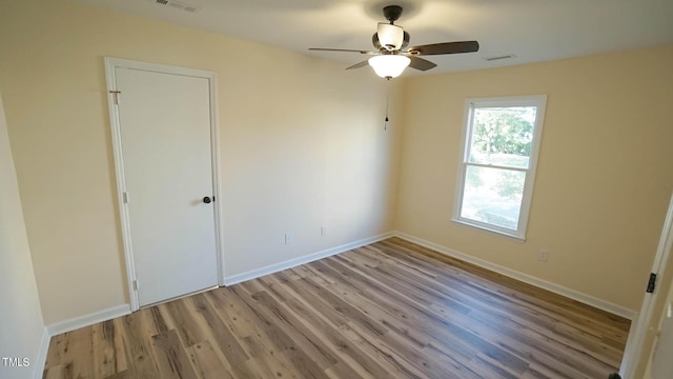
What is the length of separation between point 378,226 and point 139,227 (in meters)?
3.20

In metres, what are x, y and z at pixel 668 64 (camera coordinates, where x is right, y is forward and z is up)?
(2.82, 2.60, 1.06)

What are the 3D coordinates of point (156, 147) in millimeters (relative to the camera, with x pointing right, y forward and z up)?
(-1572, 2666, 362)

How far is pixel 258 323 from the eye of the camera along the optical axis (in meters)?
2.69

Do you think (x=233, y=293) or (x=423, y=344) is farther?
(x=233, y=293)

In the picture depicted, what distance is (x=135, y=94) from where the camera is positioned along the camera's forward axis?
2.50 meters

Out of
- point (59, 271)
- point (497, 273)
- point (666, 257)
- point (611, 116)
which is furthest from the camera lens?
point (497, 273)

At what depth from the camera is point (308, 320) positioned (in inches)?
108

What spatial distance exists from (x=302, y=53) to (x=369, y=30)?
113cm

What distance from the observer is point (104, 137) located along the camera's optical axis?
2428 mm

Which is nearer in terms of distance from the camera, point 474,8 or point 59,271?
point 474,8

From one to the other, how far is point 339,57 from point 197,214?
230 centimetres

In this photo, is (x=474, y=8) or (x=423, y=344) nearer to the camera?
(x=474, y=8)

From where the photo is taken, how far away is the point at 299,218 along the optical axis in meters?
3.79

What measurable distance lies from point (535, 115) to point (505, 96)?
405 millimetres

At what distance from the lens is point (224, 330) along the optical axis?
2.58 metres

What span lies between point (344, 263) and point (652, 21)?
11.5 ft

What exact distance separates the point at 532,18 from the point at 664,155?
1.83 metres

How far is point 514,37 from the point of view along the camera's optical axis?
2531 millimetres

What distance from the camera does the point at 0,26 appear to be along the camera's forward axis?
198cm

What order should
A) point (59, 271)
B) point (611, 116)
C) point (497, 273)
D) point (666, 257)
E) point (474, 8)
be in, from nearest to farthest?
point (666, 257) < point (474, 8) < point (59, 271) < point (611, 116) < point (497, 273)

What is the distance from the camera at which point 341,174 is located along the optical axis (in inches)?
162

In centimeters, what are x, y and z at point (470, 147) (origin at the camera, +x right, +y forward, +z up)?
(178, 405, 55)
